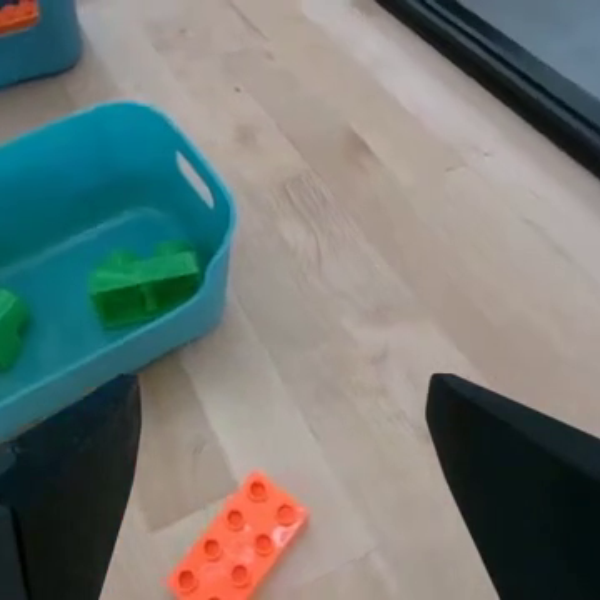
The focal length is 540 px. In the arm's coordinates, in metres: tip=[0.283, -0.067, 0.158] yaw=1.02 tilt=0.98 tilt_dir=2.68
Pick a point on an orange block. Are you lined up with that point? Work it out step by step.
Orange block: at (239, 537)
Spot straight below the gripper: (303, 558)
Offset right in the picture ≈ -0.027 m
Offset up in the picture ≈ 0.006 m
Picture right, in the arm's axes = (cos(yaw), sin(yaw)) = (cos(1.02), sin(1.02)) = (0.523, 0.852)
Picture up, in the arm's axes = (-sin(yaw), cos(yaw)) = (-0.852, 0.523)
Move = offset right × picture right + offset up × picture up = -0.027 × (0.523, 0.852) + 0.006 × (-0.852, 0.523) = (-0.019, -0.020) m
Goal = tip + move = (0.283, -0.067) + (-0.019, -0.020) = (0.264, -0.087) m
Distance to move = √((-0.019)² + (-0.020)²) = 0.028 m
Lined up (within 0.02 m)? 0.028 ≥ 0.02, so no
